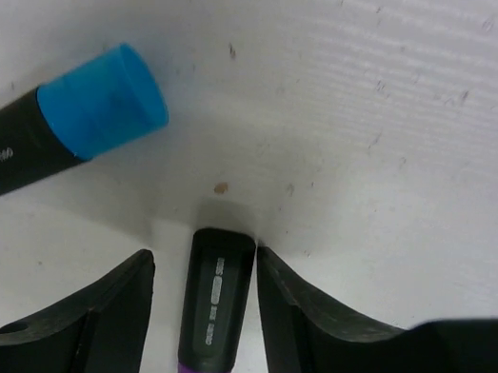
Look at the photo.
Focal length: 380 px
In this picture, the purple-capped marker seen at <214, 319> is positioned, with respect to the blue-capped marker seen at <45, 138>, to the right.
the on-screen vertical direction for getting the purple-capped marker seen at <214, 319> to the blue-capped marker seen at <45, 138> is up
